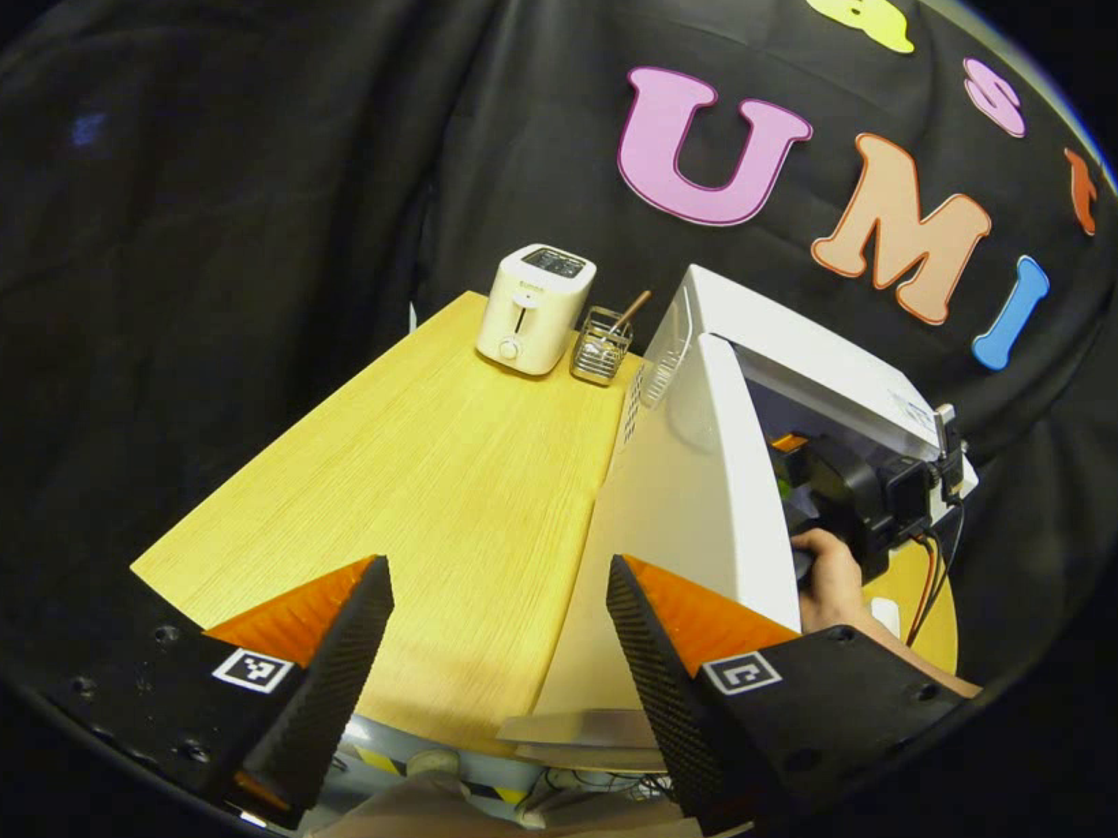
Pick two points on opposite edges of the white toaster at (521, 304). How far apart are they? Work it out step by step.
Actual size ≈ 12.3 cm
Edges: (491, 293), (574, 324)
Size in the image = √((574 − 491)² + (324 − 293)²) = 89 px
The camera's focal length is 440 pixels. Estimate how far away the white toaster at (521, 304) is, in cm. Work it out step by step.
Depth = focal length × actual size ÷ size in the image = 440 × 12.3 ÷ 89 = 60.8 cm
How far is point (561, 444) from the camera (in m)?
0.512
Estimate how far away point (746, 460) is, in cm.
19.0
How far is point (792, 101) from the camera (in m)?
0.454
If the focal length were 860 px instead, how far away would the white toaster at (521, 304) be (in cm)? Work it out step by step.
Depth = focal length × actual size ÷ size in the image = 860 × 12.3 ÷ 89 = 118.9 cm
